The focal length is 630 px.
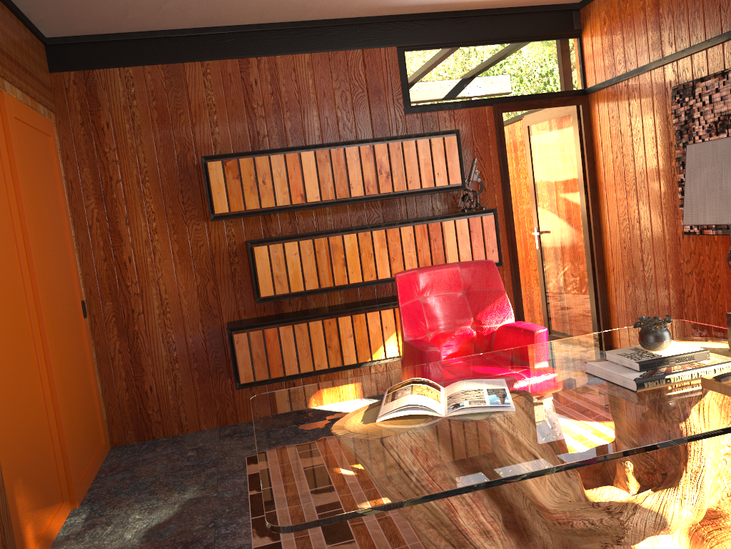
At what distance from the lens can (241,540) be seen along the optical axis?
263cm

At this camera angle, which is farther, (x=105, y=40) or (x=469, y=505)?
(x=105, y=40)

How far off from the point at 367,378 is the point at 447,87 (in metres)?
2.65

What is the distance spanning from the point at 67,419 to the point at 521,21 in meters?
3.85

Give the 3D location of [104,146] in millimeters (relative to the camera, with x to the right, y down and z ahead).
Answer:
(-1633, -798, 3962)

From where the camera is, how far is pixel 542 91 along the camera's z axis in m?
4.58

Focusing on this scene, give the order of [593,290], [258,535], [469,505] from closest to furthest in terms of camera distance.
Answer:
[469,505]
[258,535]
[593,290]

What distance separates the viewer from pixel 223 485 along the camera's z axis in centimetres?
324

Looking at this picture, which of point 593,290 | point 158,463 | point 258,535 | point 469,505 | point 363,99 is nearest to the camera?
point 469,505

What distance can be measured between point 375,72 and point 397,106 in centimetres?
27

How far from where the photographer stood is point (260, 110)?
13.6ft

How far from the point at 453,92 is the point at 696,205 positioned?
257cm

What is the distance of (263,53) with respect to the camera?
4124mm

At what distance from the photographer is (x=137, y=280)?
4.06 metres

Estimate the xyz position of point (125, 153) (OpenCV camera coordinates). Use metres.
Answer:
(-1.51, -0.76, 3.99)

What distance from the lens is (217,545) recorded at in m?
2.62

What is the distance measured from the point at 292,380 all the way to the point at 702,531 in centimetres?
272

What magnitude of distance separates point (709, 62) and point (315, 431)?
303 centimetres

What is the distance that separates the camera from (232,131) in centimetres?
412

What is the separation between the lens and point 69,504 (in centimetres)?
316

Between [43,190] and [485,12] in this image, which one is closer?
[43,190]

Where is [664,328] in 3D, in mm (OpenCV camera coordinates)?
(982, 177, 2080)
